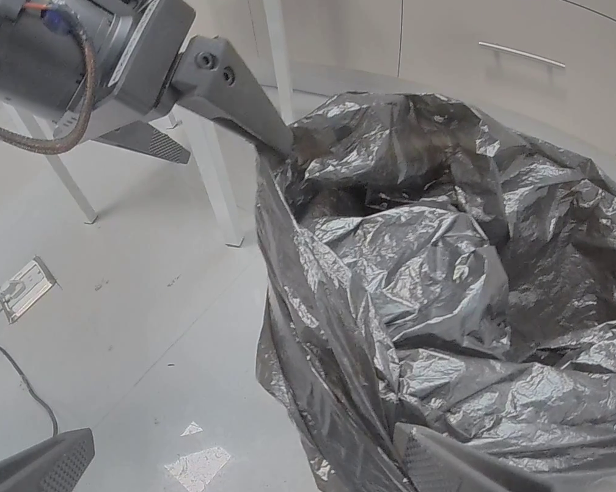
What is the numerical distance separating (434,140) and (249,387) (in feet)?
1.028

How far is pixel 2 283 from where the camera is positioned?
0.451 meters

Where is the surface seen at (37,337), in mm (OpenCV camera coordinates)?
(-429, 145, 375)

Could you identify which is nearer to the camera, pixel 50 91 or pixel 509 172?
pixel 50 91

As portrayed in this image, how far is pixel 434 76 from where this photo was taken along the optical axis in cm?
60.3

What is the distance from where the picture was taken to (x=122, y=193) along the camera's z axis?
60.7cm

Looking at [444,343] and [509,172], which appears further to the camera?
[509,172]

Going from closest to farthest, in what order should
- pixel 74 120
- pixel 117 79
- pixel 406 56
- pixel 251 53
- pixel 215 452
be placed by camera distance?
pixel 117 79 < pixel 74 120 < pixel 215 452 < pixel 406 56 < pixel 251 53

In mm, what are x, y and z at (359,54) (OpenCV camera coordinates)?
(127, -419, 654)

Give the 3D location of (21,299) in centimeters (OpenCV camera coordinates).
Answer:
(-52.0, 9.1, 42.3)

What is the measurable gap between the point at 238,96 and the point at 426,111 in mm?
124

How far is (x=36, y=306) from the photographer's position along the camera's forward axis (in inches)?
16.33

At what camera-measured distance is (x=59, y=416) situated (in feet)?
0.976

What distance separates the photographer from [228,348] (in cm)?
37.9

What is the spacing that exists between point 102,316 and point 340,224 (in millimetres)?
427

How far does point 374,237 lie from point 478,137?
9.4cm

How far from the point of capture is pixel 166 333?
1.281 ft

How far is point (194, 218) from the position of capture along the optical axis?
0.542 meters

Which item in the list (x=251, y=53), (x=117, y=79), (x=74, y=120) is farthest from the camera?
(x=251, y=53)

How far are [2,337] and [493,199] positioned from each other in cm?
68.5

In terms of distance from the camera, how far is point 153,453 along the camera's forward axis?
28.3cm
